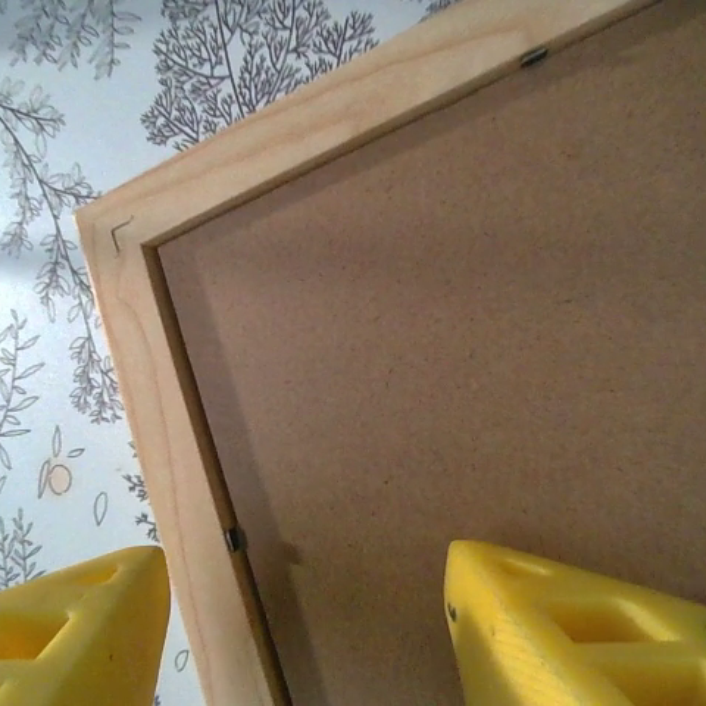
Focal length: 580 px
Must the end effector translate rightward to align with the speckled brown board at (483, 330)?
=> yep
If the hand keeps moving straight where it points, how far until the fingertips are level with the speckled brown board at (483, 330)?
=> 2.6 cm
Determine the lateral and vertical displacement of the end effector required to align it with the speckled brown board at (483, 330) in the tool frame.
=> 3.2 cm right, 3.1 cm up
